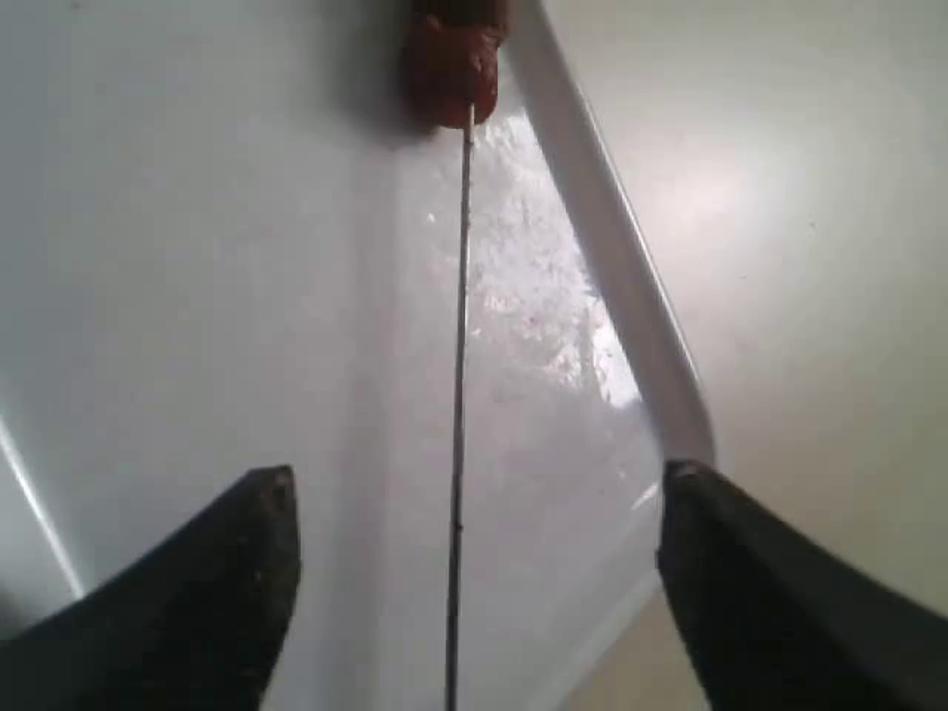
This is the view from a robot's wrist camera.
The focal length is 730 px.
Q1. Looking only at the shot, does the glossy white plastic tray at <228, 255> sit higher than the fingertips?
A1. yes

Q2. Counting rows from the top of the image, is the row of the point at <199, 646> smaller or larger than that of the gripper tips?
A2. larger

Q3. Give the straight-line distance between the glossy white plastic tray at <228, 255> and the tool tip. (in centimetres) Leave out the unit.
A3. 7.8

